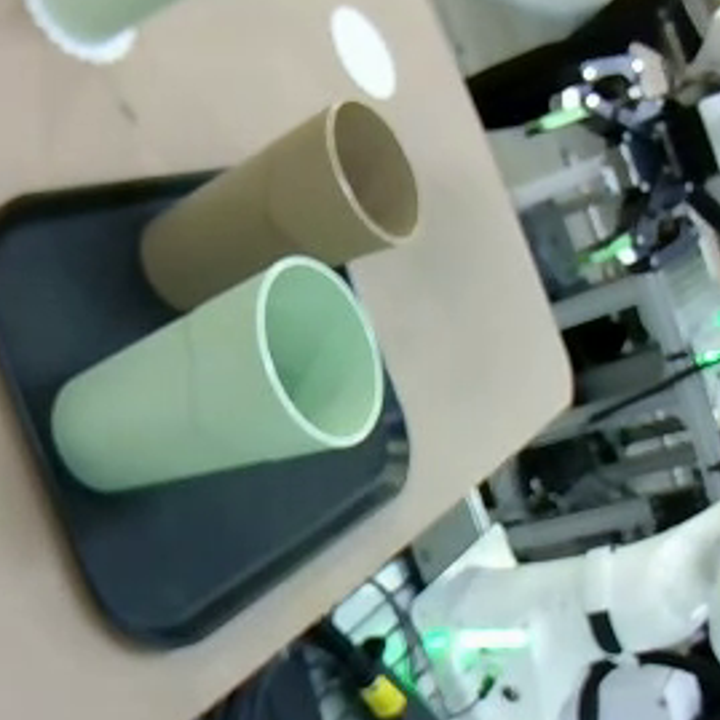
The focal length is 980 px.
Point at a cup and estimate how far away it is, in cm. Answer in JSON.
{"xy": [263, 373], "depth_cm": 39.4}
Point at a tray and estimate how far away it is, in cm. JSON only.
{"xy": [175, 558], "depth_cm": 54.8}
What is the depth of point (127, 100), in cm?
60.8
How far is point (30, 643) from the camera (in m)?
0.46
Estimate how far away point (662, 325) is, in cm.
210.7
